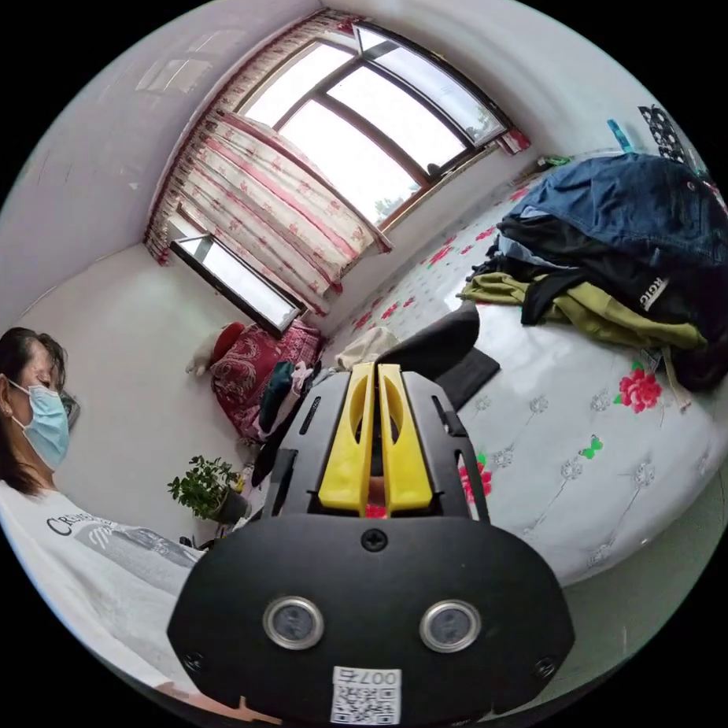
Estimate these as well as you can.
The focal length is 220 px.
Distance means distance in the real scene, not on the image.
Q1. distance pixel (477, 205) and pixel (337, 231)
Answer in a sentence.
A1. They're about 1.1 m apart.

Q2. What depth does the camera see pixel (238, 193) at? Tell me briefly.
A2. Around 1.4 m.

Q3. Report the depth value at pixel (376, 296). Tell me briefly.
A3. Close to 1.7 m.

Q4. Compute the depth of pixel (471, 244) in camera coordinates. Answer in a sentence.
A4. It's 1.0 m away.

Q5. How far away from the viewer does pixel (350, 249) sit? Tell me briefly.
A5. Estimated at 1.6 m.

